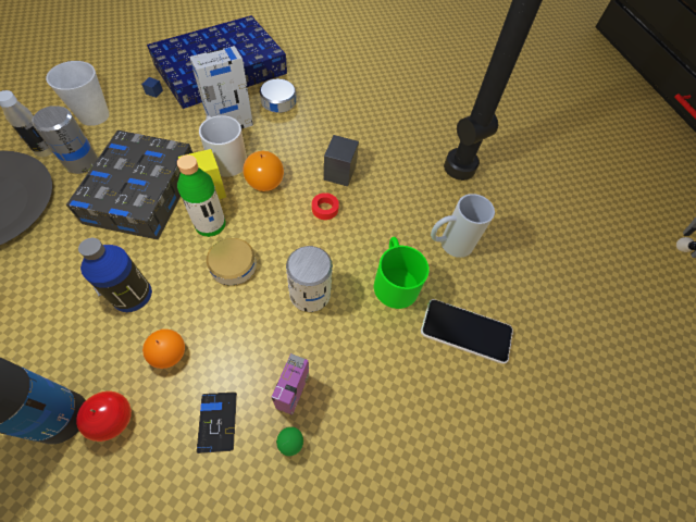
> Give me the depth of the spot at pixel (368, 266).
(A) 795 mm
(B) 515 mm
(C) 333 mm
(A)
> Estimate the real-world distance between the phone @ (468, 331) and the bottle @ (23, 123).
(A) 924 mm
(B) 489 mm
(A)
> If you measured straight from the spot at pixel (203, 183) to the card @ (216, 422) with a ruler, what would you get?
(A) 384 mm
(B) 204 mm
(A)
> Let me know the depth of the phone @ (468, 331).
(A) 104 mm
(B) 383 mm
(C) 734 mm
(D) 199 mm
(C)
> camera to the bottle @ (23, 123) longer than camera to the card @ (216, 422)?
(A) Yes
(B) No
(A)
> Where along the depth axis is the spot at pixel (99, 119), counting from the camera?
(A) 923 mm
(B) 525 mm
(A)
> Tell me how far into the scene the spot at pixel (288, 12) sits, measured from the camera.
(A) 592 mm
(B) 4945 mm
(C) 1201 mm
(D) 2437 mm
(C)
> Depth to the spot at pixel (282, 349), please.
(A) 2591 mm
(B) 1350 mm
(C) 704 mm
(C)
